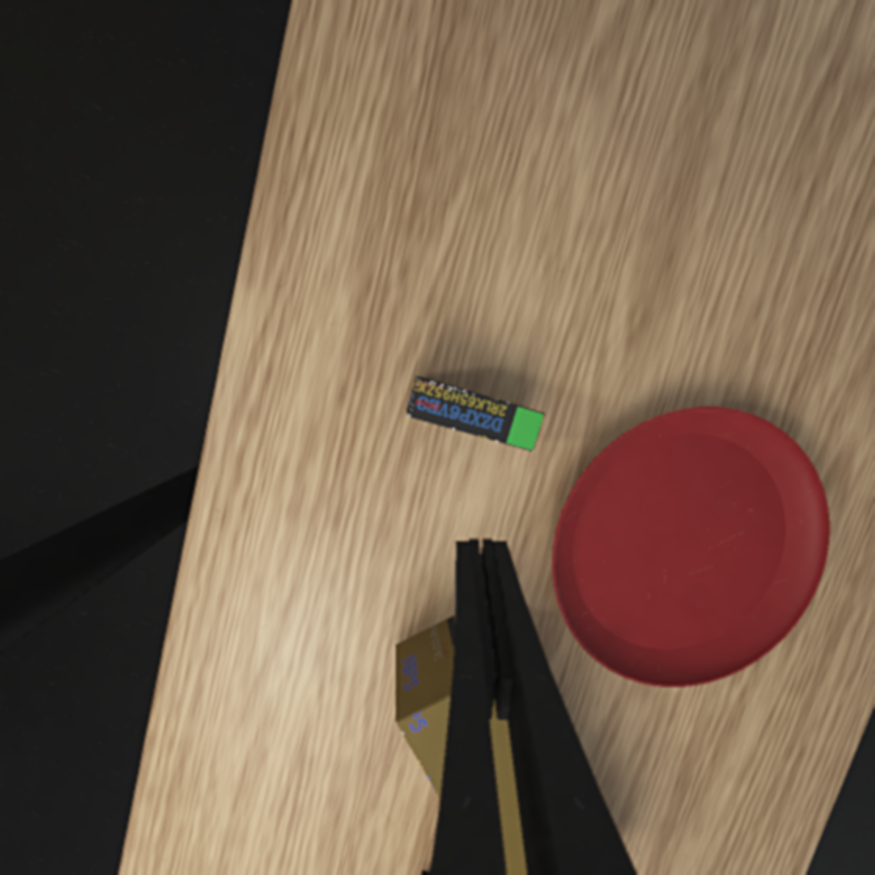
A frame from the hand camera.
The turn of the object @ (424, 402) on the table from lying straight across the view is 16 deg.
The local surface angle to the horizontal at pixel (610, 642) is 26 deg.
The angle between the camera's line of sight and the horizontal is 80 deg.
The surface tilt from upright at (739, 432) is 61 deg.
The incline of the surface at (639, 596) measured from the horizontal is 0 deg.
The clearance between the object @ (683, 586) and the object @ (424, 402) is 4cm.
